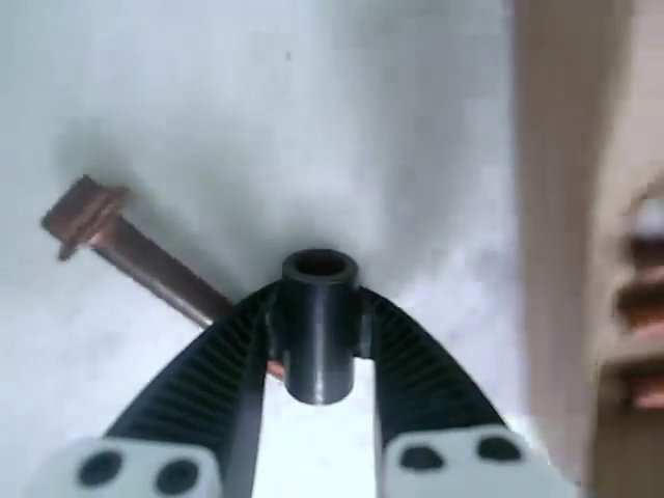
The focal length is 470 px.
Taking depth into account, what's the distance between the black cylindrical sleeve at pixel (320, 343) and the copper-coloured bolt at pixel (134, 255)?

Approximately 2.1 inches.

From the camera's point of view, which is nearer: the copper-coloured bolt at pixel (134, 255) or point (435, 404)?

Point (435, 404), it seems.

How far does the camera sit from the black cylindrical sleeve at pixel (320, 343)?

Somewhere near 4.8 inches.

Tell me how far into the scene point (169, 239) sits, measured from the camera.

5.0 inches from the camera.

When you look at this picture and think about how far things are from the camera, which would you say is nearer, point (109, 400) or point (424, 144)?

Closer: point (424, 144)

Where along the depth axis is point (253, 73), counting from the camera?

Roughly 4.2 inches.

